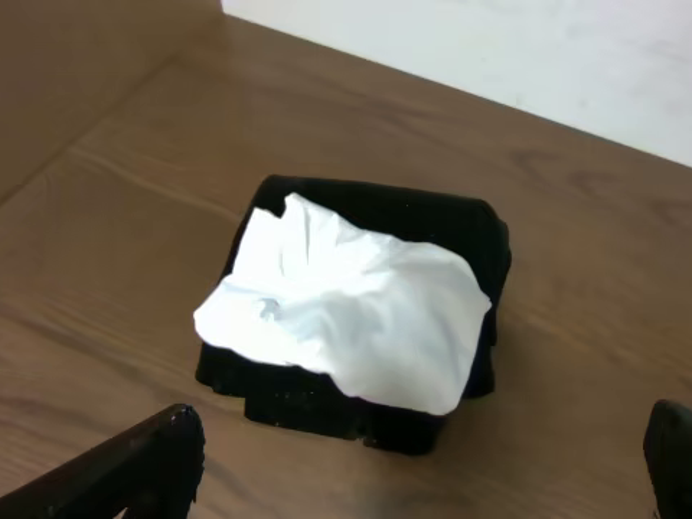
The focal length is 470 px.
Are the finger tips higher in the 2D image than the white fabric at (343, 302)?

No

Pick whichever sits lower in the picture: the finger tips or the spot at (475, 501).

The spot at (475, 501)

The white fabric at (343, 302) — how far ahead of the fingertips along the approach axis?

28.1 cm

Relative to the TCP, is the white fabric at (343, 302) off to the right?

No

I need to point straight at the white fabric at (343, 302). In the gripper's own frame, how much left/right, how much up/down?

Left 6.3 cm / down 14.1 cm

